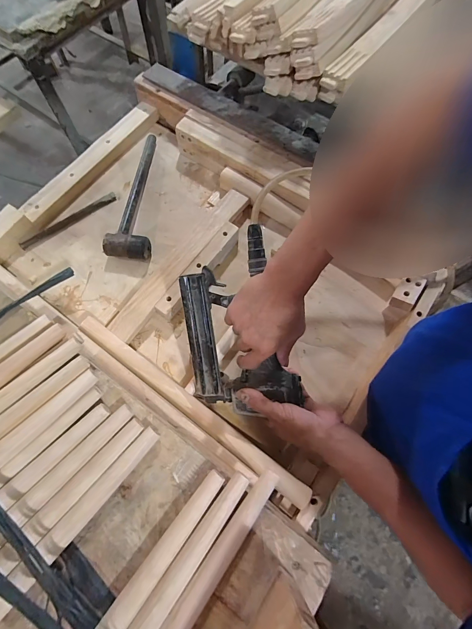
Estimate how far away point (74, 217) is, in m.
0.649
